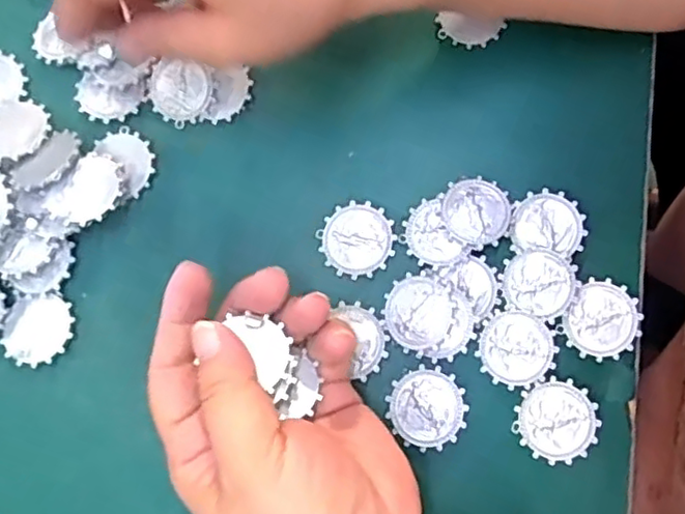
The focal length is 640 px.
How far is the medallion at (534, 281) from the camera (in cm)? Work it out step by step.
Edge pixels: (501, 284), (576, 284)
True size: about 3.3 cm
Size in the image = 576 - 501 = 75 px
Distance from the camera = focal length * true size / size in the image = 640 * 3.3 / 75 = 28.2 cm
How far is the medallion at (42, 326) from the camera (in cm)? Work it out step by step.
Edge pixels: (36, 296), (36, 367)
True size: about 3.2 cm
Size in the image = 367 - 296 = 71 px
Distance from the camera = focal length * true size / size in the image = 640 * 3.2 / 71 = 28.8 cm
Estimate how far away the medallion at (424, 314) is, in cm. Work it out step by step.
Edge pixels: (421, 275), (421, 353)
True size: about 3.4 cm
Size in the image = 353 - 275 = 78 px
Distance from the camera = focal length * true size / size in the image = 640 * 3.4 / 78 = 27.9 cm
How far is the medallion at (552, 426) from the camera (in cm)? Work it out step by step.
Edge pixels: (513, 424), (600, 424)
True size: about 3.7 cm
Size in the image = 600 - 513 = 87 px
Distance from the camera = focal length * true size / size in the image = 640 * 3.7 / 87 = 27.2 cm
